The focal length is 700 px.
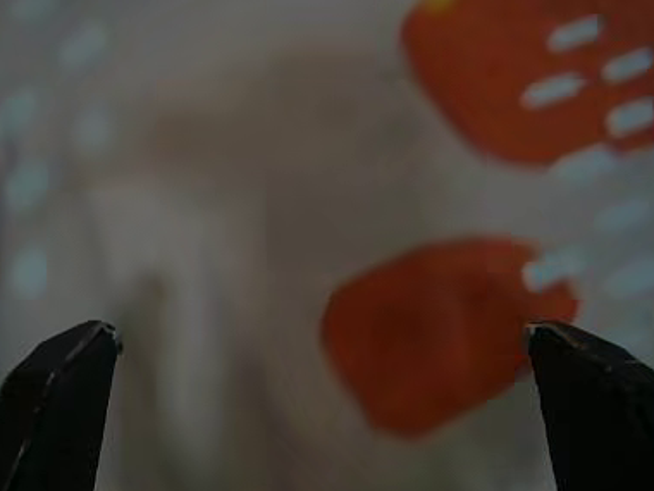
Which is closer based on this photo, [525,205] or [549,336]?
[549,336]

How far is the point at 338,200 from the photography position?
17.8cm

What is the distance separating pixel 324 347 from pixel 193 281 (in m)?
0.036

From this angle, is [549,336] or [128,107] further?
[128,107]

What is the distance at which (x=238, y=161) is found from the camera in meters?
0.183

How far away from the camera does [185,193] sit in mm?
180

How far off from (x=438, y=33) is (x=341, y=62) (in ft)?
0.094

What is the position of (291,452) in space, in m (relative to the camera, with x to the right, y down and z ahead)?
(-0.008, 0.047, 0.158)

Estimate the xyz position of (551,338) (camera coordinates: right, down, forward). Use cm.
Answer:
(3.4, 1.4, 10.9)

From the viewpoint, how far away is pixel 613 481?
0.087 metres

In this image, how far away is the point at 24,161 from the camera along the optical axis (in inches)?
7.35

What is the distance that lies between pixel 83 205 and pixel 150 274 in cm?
2.8

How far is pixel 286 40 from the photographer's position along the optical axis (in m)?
0.197

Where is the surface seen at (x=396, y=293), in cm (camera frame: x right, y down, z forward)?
(1.6, 1.2, 17.0)

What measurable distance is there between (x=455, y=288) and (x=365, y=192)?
3.3cm

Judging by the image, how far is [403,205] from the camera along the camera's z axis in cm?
17.8

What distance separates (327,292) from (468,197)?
4.4 cm

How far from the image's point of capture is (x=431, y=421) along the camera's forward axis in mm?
160

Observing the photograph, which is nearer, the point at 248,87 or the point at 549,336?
the point at 549,336

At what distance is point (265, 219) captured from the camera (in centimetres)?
17.7
